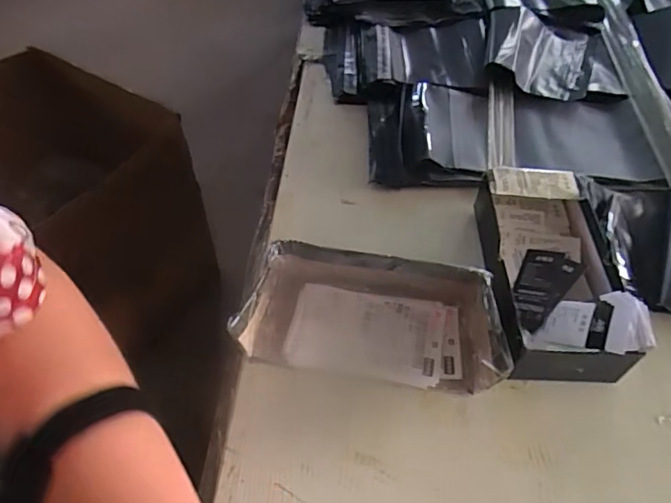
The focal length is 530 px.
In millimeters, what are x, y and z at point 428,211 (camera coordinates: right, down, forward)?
(112, -47, 625)

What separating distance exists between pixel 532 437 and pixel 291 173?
1.289 ft

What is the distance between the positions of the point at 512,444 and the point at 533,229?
22.3 centimetres

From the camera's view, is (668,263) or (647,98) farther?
(647,98)

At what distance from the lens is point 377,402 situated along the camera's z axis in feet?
1.559

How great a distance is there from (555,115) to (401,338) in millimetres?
403

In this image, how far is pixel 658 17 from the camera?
78.8 cm

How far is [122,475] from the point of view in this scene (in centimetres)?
27.0

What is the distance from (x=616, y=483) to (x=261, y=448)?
0.962 ft

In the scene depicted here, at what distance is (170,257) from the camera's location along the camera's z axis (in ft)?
5.159

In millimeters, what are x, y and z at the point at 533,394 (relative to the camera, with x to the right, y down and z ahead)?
(178, 128, 479)

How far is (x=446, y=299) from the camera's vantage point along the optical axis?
522mm

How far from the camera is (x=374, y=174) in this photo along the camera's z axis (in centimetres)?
64.9

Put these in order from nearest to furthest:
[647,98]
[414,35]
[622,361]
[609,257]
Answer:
[622,361] < [609,257] < [647,98] < [414,35]

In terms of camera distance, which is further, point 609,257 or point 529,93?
point 529,93

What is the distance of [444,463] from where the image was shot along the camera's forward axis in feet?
1.456

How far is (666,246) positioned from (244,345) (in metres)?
0.436

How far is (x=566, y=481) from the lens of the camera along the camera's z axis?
43.8 cm

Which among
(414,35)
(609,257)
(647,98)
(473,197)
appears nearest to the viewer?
(609,257)

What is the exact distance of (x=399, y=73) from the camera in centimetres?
72.2

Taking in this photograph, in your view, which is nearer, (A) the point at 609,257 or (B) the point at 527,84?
(A) the point at 609,257

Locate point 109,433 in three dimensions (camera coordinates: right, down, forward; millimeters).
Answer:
(-117, 94, 283)

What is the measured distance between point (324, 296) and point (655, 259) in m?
0.337
